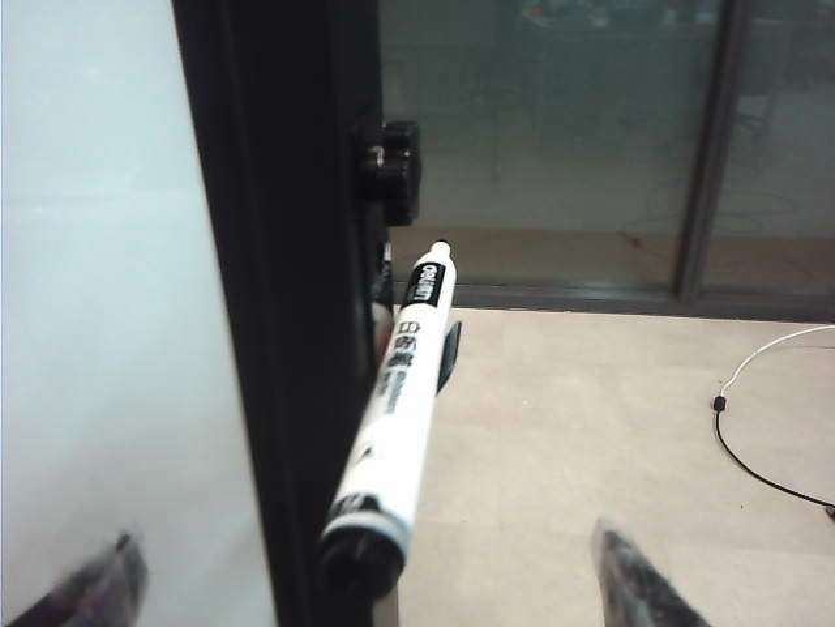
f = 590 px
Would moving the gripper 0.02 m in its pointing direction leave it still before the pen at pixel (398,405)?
yes
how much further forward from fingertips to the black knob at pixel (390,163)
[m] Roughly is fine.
0.06
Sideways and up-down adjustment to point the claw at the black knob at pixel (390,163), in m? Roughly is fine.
0.00 to the right, then 0.04 up
